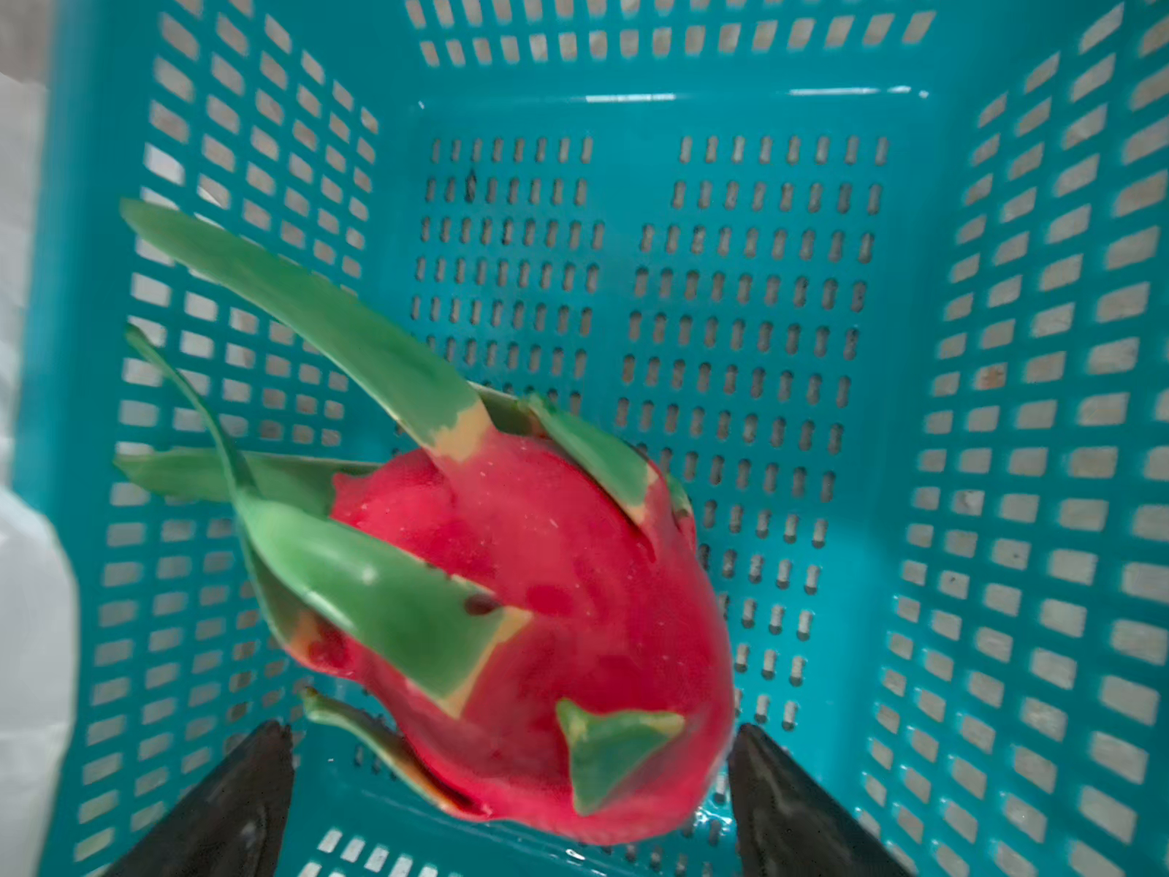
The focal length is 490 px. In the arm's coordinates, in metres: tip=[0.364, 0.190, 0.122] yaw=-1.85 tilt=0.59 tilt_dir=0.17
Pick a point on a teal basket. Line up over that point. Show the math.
Teal basket: at (670, 264)
Spot straight below the gripper: (580, 617)
Offset right in the picture ≈ 0.035 m
Offset up in the picture ≈ 0.124 m
Picture right, in the arm's axes = (cos(yaw), sin(yaw)) = (cos(-1.85), sin(-1.85)) = (-0.276, -0.961)
Picture up, in the arm's axes = (-sin(yaw), cos(yaw)) = (0.961, -0.276)
Move = offset right * picture right + offset up * picture up = 0.035 * (-0.276, -0.961) + 0.124 * (0.961, -0.276) = (0.110, -0.068) m
Target = tip + move = (0.364, 0.190) + (0.110, -0.068) = (0.474, 0.122) m
Length of the move = sqrt(0.110^2 + (-0.068)^2) = 0.129 m
Lined up before the move (within 0.02 m)? 0.129 >= 0.02, so no
